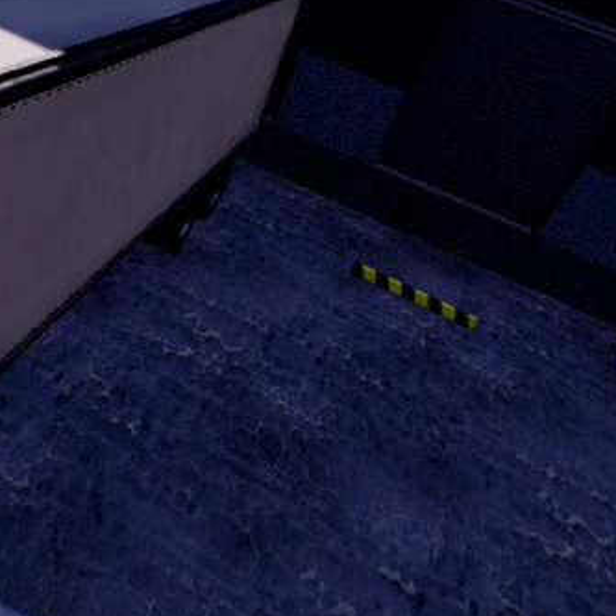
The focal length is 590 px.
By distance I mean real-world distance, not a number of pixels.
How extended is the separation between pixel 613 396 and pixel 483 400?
2.59m

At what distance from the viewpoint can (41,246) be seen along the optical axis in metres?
4.56

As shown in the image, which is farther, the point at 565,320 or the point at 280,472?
the point at 565,320

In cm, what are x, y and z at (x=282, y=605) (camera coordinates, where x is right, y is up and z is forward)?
(-31, -271, 600)

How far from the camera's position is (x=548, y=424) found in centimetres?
940

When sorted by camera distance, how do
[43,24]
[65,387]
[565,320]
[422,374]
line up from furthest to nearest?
[565,320], [422,374], [65,387], [43,24]

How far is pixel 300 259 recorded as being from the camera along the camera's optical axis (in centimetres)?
1018

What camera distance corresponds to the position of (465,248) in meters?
11.4

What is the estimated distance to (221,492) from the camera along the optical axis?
655 cm

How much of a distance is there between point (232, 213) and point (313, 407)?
13.7ft

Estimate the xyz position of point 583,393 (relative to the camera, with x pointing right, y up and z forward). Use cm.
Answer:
(418, -121, 1028)

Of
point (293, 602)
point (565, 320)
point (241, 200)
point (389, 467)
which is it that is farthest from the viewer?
point (565, 320)

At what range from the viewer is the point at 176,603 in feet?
18.4

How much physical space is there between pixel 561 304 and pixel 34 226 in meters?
10.4

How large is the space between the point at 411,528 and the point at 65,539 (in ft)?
12.2

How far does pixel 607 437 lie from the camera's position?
381 inches

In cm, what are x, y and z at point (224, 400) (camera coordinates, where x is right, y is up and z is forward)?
(-107, -109, 743)

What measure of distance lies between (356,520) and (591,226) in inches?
258

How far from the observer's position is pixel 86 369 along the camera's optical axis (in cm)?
694

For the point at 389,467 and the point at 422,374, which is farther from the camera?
the point at 422,374

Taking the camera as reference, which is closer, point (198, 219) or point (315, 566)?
point (315, 566)

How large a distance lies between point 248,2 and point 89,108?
3368mm

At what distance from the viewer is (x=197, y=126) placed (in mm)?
7009
